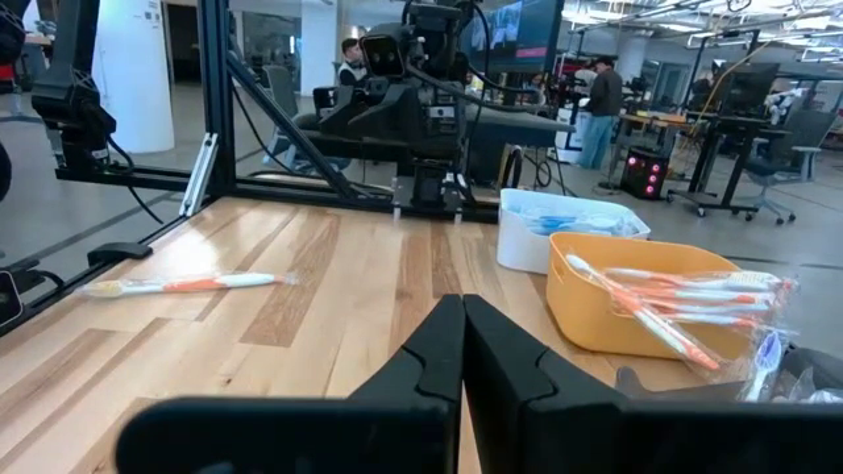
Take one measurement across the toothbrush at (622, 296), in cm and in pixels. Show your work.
Real span ≈ 17.5 cm
Endpoints: (570, 254), (712, 369)
Span in pixels = √((712 - 570)² + (369 - 254)²) = 183 px
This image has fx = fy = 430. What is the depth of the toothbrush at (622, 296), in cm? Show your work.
Distance from the camera = focal length · real span / span in pixels = 430 · 17.5 / 183 = 41.1 cm
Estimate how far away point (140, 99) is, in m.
3.464
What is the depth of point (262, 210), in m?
0.707
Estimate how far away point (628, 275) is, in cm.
45.6
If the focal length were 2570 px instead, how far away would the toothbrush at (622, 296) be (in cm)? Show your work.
Distance from the camera = focal length · real span / span in pixels = 2570 · 17.5 / 183 = 245.8 cm
